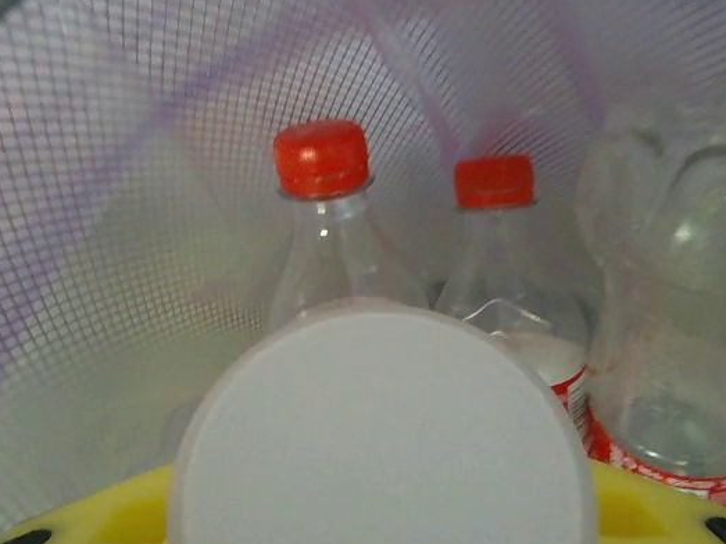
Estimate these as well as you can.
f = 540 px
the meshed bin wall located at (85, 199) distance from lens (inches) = 5.3
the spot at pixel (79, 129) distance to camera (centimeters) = 12.6
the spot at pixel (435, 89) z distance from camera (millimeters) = 174
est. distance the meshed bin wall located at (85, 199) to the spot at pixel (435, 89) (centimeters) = 10.9
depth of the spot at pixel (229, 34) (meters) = 0.135
